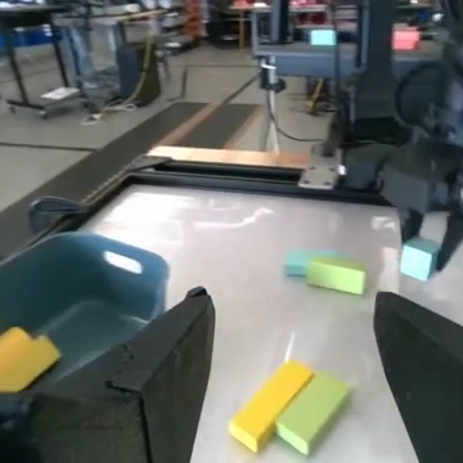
Of the yellow block @ <252, 422> and the teal block @ <418, 256>, the object farther from the gripper's fingertips is the teal block.
Pushing the yellow block @ <252, 422> to the lime-green block @ <336, 274> moves it, in depth from the camera, farther
The side of the image the lime-green block @ <336, 274> must move toward to reach the teal block @ <418, 256> is the right.
The vertical direction in the picture that takes the yellow block @ <252, 422> to the lime-green block @ <336, 274> is up.
